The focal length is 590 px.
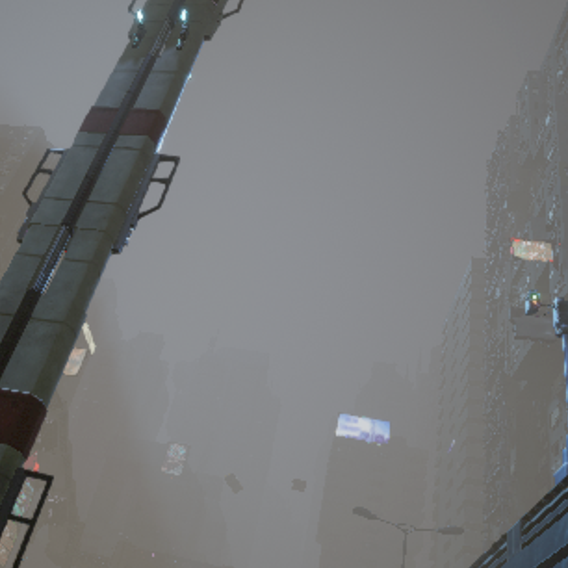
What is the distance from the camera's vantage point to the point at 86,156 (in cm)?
1514

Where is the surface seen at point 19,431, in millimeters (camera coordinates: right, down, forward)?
(-4798, 2651, 9826)

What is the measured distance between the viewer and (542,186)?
69539mm

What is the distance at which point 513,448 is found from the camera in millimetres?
59035

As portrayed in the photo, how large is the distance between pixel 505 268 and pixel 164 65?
56.9 m

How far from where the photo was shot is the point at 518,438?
58.6 m

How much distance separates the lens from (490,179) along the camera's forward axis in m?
89.6

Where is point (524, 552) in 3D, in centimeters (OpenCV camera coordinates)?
(584, 676, 1522)

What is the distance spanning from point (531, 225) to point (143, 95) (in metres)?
54.4

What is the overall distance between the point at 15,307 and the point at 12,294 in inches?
15.7

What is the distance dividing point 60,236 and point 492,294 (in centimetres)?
6852

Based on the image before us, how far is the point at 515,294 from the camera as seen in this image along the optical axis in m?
64.1

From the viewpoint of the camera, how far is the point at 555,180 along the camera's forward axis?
6079 cm

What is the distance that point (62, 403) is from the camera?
7177cm

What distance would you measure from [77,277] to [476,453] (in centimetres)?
7670

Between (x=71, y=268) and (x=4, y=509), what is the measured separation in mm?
5513

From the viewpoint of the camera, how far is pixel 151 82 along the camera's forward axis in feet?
56.9

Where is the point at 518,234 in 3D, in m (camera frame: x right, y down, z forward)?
(26.07, -4.48, 78.78)
